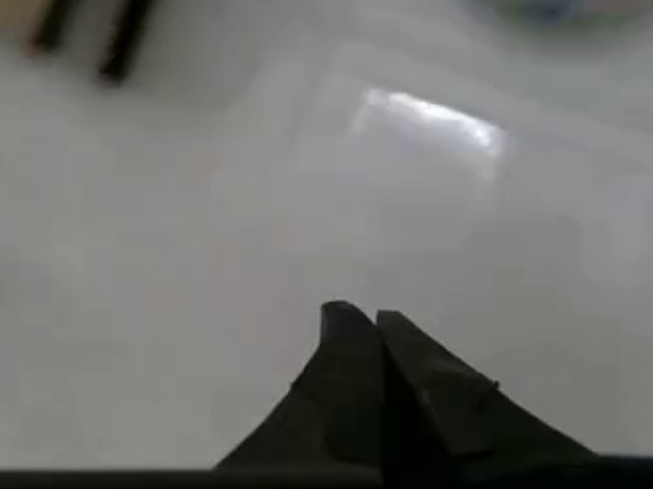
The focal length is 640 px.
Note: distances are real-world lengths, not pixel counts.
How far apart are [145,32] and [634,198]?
0.586ft

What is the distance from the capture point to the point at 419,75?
0.679 ft

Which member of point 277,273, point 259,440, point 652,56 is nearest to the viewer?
point 259,440

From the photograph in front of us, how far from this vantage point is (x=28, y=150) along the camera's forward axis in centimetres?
24.9

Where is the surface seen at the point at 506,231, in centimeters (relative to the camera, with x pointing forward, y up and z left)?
(19.9, 0.4, -5.6)

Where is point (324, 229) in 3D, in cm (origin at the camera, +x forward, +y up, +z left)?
(21.5, 0.5, 0.1)

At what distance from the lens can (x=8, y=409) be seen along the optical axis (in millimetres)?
249

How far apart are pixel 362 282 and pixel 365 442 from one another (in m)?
0.15

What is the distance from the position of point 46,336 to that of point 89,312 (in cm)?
2.2

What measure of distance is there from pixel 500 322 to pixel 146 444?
0.436 feet

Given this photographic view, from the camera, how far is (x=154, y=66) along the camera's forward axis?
0.767ft

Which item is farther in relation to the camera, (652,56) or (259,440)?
(652,56)

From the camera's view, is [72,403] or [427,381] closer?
[427,381]

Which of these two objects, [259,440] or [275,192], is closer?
[259,440]

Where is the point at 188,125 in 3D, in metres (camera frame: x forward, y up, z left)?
(0.230, 0.044, 0.050)

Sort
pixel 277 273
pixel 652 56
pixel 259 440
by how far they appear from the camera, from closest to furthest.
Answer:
1. pixel 259 440
2. pixel 652 56
3. pixel 277 273

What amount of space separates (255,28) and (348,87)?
0.04m

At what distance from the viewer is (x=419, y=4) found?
207 millimetres

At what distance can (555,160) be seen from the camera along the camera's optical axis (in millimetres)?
196

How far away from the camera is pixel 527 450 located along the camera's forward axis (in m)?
0.06

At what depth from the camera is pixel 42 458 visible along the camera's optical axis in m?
0.24

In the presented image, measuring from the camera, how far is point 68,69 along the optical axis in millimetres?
244

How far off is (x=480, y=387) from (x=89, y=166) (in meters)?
0.20
